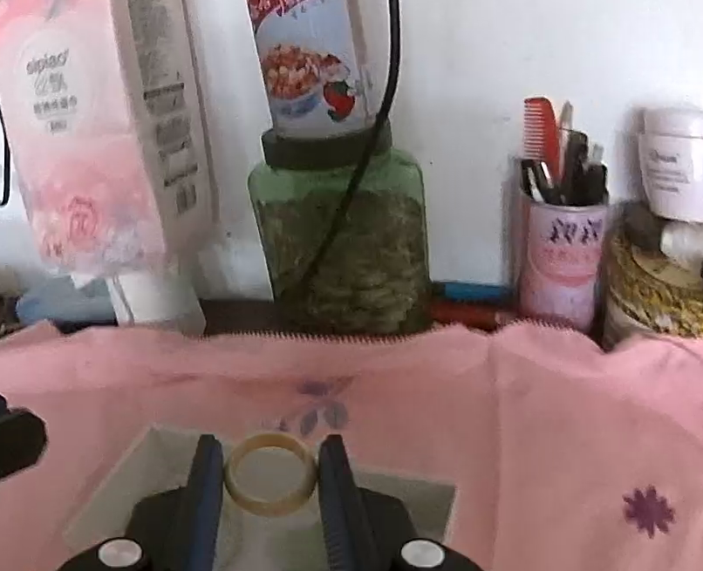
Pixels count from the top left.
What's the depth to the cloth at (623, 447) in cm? 29.2 centimetres
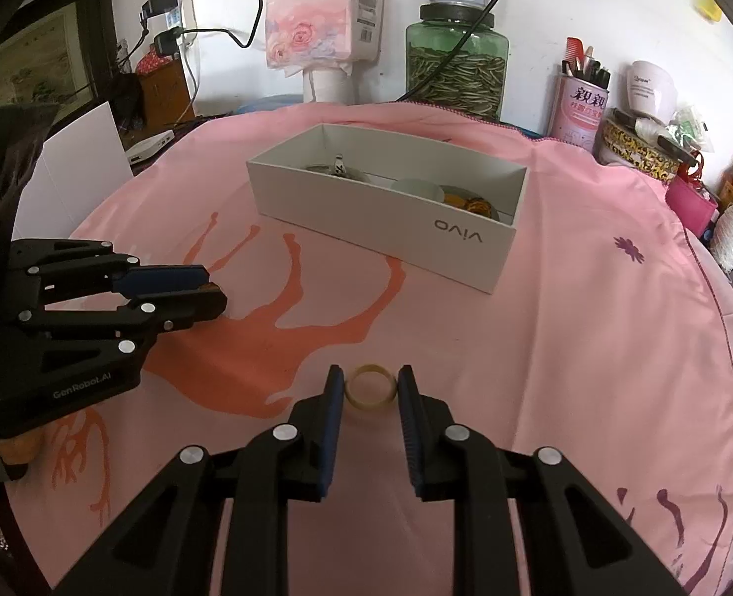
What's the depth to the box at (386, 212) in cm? 16.4 centimetres
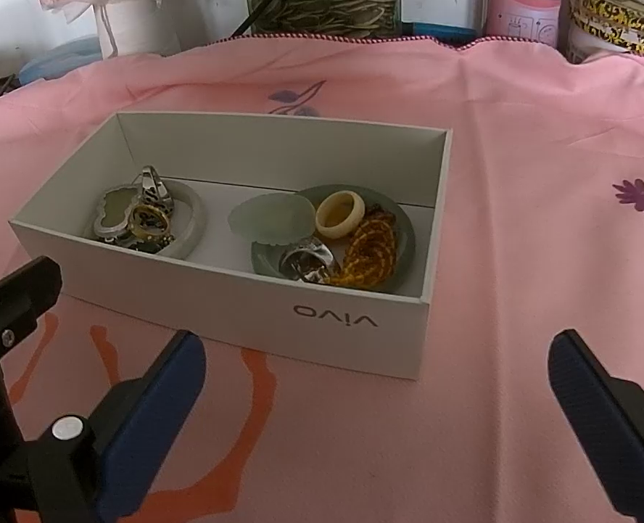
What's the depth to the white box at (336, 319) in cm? 13.7 centimetres
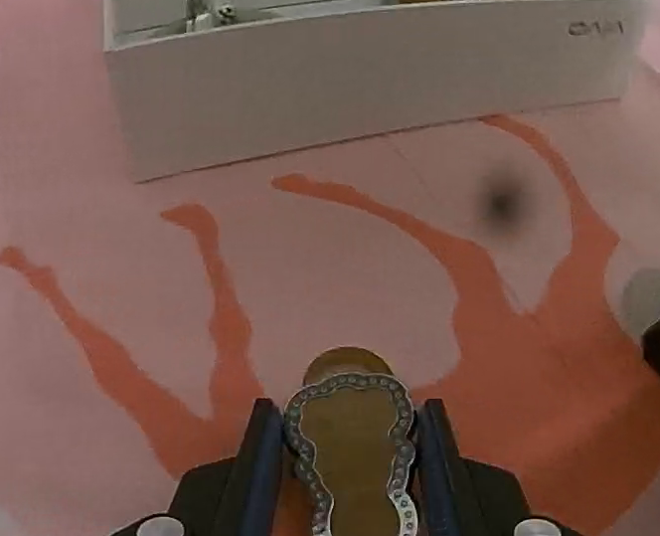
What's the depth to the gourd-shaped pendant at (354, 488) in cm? 11.3 centimetres
